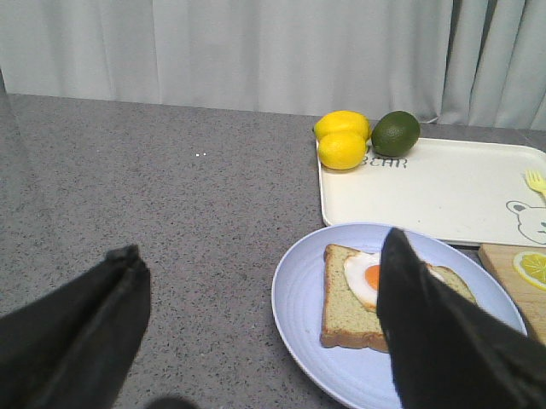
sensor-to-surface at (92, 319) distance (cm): 8.0
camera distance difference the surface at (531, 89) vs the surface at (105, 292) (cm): 67.2
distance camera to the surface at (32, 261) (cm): 44.0
